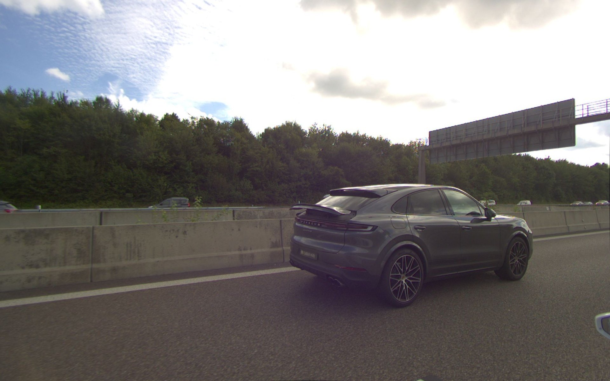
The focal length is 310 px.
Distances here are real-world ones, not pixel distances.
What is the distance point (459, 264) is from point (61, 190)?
159 feet

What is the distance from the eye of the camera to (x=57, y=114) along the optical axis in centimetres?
4597

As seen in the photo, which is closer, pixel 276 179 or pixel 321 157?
pixel 276 179

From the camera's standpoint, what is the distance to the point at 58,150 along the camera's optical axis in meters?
43.7

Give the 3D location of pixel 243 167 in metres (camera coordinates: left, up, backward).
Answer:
(11.91, 4.56, -58.00)

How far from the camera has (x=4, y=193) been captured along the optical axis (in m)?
37.6

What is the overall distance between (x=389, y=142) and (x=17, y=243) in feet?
261

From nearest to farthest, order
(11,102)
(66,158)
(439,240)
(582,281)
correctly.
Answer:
(439,240), (582,281), (66,158), (11,102)

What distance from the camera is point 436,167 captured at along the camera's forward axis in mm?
78277

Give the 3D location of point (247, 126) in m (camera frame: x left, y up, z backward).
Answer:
(12.28, 12.90, -63.57)

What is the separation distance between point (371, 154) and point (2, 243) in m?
64.1

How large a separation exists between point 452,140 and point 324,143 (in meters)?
34.2

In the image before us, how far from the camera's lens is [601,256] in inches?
300

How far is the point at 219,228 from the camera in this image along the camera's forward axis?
309 cm

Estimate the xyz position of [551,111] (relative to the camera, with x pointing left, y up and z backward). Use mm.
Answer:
(-22126, 7085, -28385)

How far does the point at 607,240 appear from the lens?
405 inches

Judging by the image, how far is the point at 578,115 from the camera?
1022 inches

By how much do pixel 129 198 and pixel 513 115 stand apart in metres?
46.1

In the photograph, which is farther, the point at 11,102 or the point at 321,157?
the point at 321,157

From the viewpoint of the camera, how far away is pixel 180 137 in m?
49.3

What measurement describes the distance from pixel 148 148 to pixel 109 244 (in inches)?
1764

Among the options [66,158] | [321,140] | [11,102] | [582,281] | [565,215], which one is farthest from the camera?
[321,140]

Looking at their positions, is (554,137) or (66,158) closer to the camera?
(554,137)
